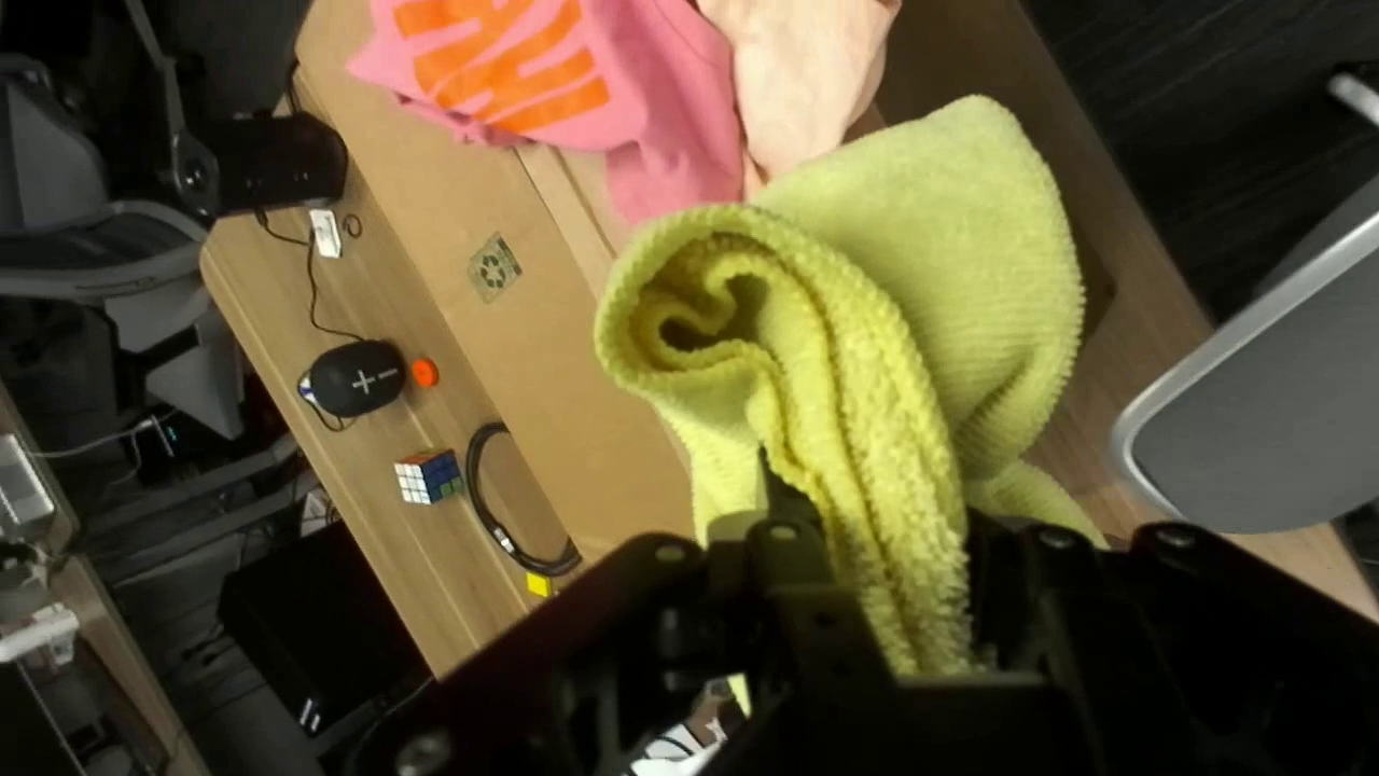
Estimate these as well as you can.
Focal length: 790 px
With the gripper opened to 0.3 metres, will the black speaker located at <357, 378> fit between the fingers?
yes
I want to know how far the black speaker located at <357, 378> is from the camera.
1.033 metres
